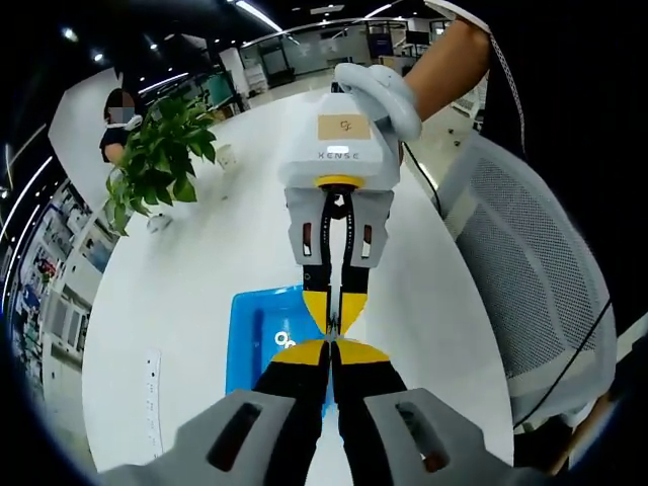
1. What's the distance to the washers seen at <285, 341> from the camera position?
It's about 27.2cm away.
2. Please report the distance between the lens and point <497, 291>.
Estimated at 26.6cm.
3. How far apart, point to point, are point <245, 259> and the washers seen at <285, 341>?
I'd say 18.3cm.
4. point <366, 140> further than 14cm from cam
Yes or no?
No.
